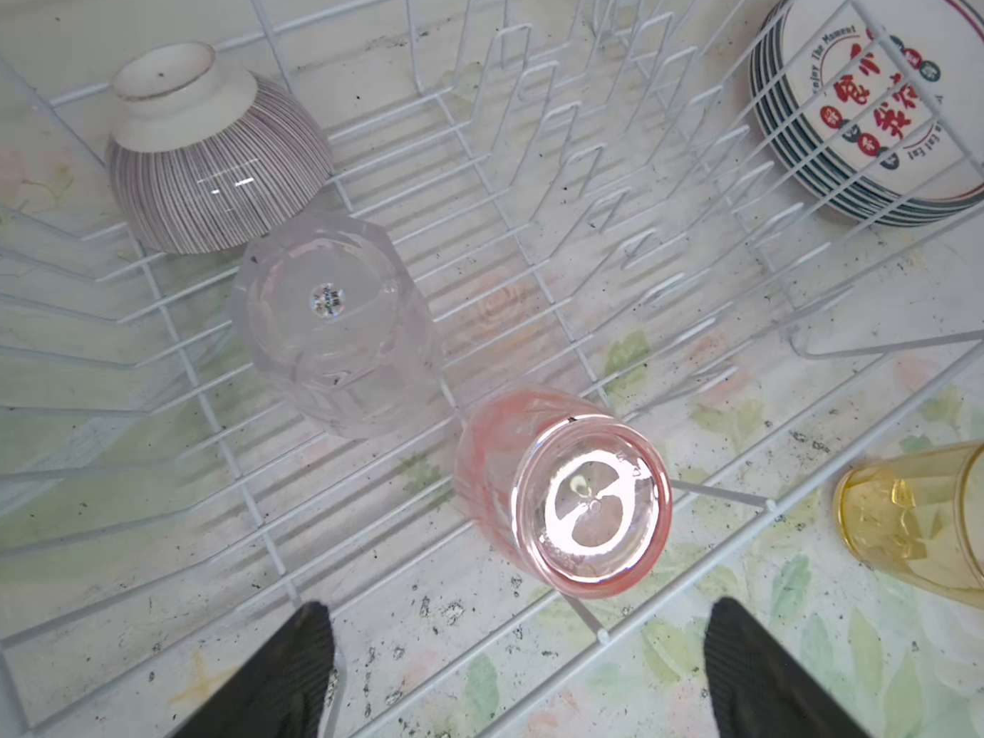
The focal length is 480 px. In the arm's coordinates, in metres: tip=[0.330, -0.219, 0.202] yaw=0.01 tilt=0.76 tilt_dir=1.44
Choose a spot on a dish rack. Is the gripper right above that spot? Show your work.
Dish rack: pixel (523, 243)
Spot straight below the gripper: (474, 551)
Gap right in the image ≈ 0.030 m
Gap up in the image ≈ 0.181 m
Image right, in the arm's axes = (cos(yaw), sin(yaw)) = (cos(0.01), sin(0.01)) = (1.000, 0.010)
Image up, in the arm's axes = (-sin(yaw), cos(yaw)) = (-0.010, 1.000)
Move = gap right · image right + gap up · image up = 0.030 · (1.000, 0.010) + 0.181 · (-0.010, 1.000) = (0.028, 0.181) m
New position = tip + move = (0.330, -0.219) + (0.028, 0.181) = (0.358, -0.038) m
Distance to move = √(0.028² + 0.181²) = 0.183 m
Lined up (within 0.02 m)? 0.183 ≥ 0.02, so no
